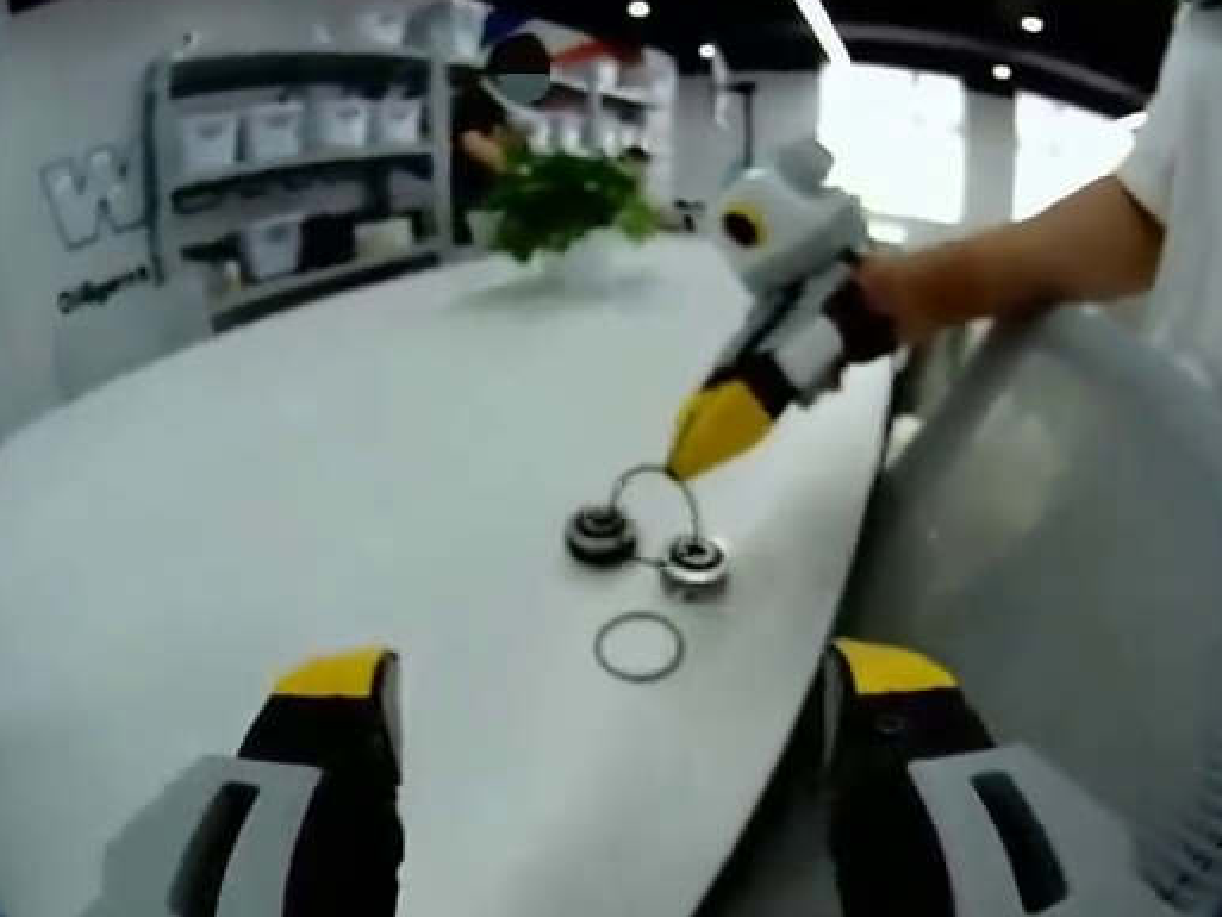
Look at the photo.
Question: Tell me the width of the small metal wheel near [601, 534] in the real world. (Unit: inches) Reply in plain English.
Answer: 1.6 inches

Question: Determine the distance from the green plant near [549, 201] to the small metal wheel near [601, 534]. (Unit: inches) Reply in plain English.
Answer: About 28.8 inches.

Question: Which is nearer to the camera, would you say: the small metal wheel near [601, 534] or the green plant near [549, 201]? Reply in plain English.
Answer: Pretty sure it's the small metal wheel.

